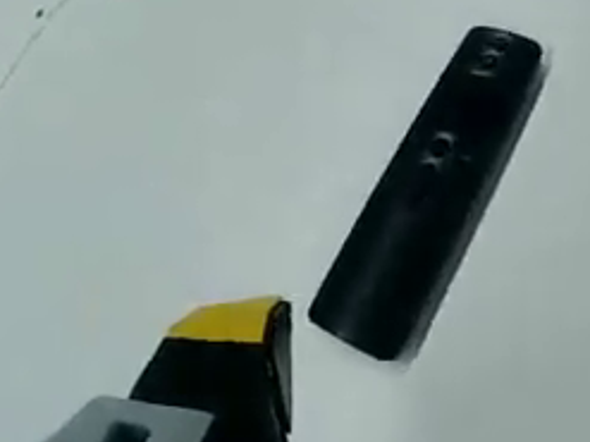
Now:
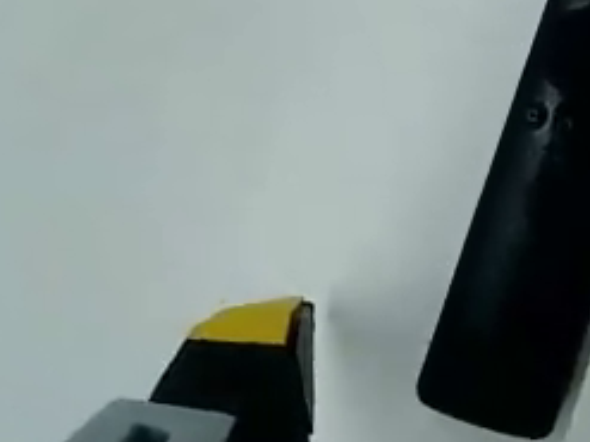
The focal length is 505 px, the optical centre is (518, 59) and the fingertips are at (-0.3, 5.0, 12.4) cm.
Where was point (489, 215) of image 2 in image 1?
[383, 211]
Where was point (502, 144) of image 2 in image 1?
[390, 168]
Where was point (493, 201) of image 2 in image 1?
[386, 202]
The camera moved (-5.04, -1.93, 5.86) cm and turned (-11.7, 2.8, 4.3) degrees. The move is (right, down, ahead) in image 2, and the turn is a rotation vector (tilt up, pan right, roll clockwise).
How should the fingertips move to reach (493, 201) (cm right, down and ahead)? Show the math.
Match in image 1: (386, 202)
Lens distortion: small
Without the rotation = (386, 202) rotated by (11.7, -2.8, -4.3) degrees = (372, 107)
Shift in x = 372 - 493 = -121 px
Pixels from centre = 372 - 518 = -146 px
Depth = (focal length * move right - pixels from centre * move ahead) / shift = (505 * (-5.04) - (-146) * 5.86) / (-121) = (-2545.2 - (-855.56)) / (-121) = -1689.64 / (-121) = 14.0 cm
Right of the camera: about -0.7 cm
Down from the camera: about 4.1 cm
From the fingertips = (right, down, depth) - fingertips = (-0.7, 4.1, 14.0) - (-0.3, 5.0, 12.4) = (-0.4, -0.9, 1.6) cm
Would the fingertips close on that exact spot? no
